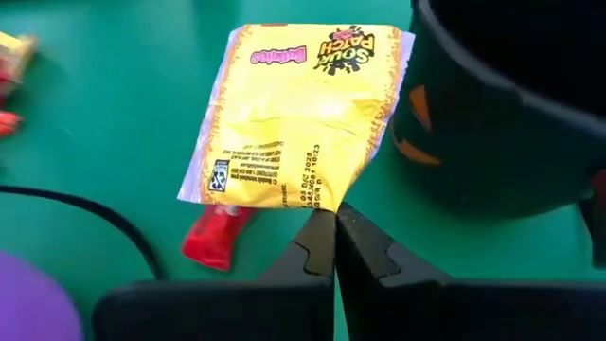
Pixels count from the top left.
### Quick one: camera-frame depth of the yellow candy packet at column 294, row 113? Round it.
4 inches

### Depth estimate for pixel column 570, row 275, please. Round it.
9 inches

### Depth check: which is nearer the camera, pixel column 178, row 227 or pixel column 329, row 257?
Pixel column 329, row 257

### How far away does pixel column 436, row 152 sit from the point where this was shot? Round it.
8 inches

